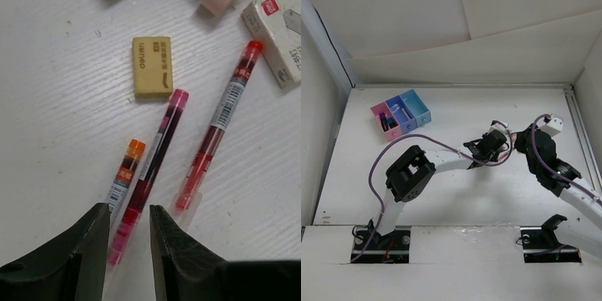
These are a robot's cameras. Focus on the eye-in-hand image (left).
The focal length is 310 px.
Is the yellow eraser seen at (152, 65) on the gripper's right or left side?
Right.
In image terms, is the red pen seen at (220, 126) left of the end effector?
No.
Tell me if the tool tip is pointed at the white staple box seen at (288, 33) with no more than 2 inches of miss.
No.
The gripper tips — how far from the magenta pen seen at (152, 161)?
1.6 inches.
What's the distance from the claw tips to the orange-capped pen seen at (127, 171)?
1.4 inches.
